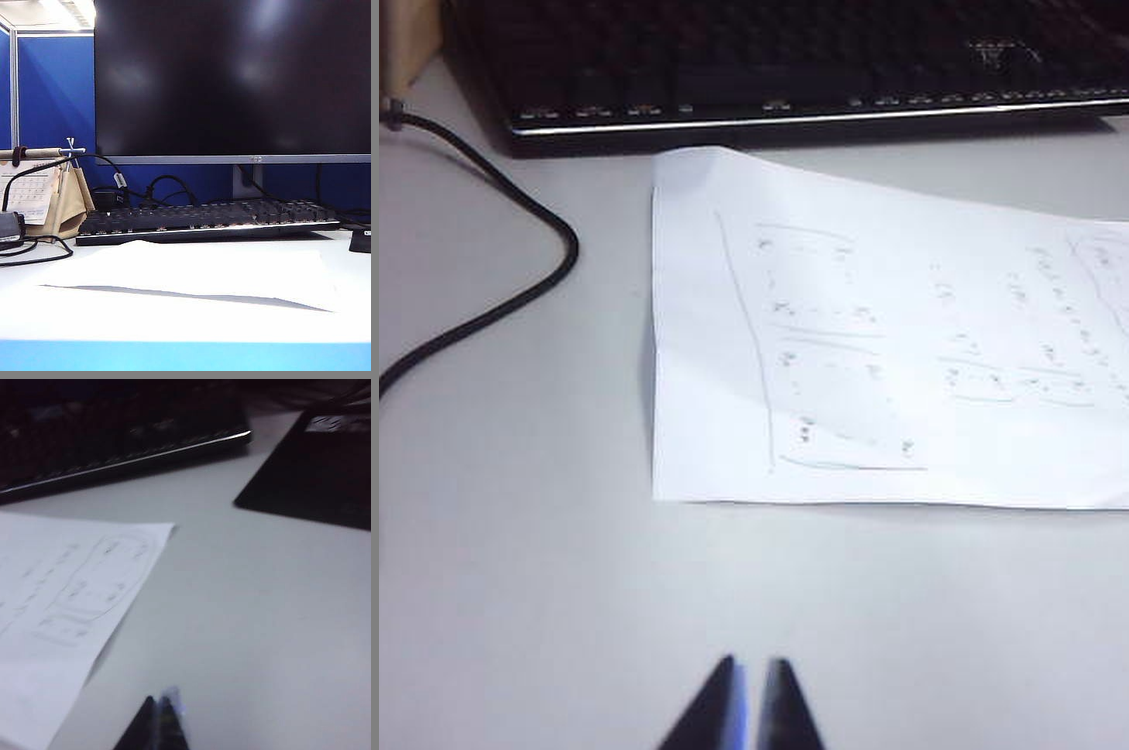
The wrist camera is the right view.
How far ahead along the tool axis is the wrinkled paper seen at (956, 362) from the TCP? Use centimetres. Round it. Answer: Around 22 centimetres forward.
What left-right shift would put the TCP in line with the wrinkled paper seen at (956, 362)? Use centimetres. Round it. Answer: 6 centimetres to the right, approximately.
